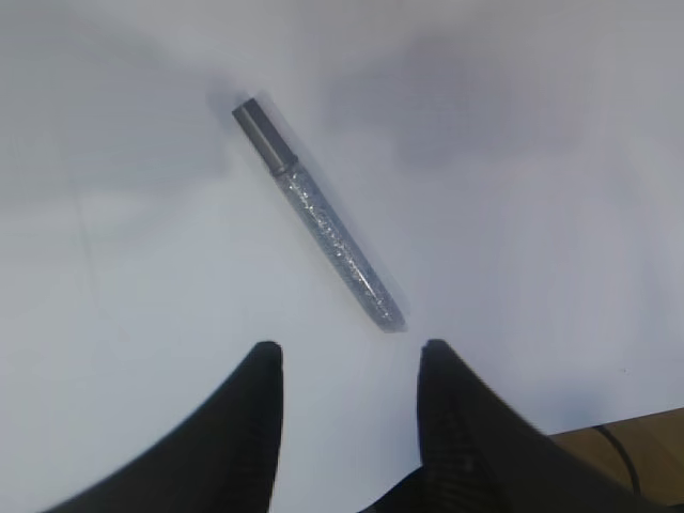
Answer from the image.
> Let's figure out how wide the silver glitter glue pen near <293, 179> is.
0.6 inches
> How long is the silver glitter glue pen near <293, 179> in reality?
5.0 inches
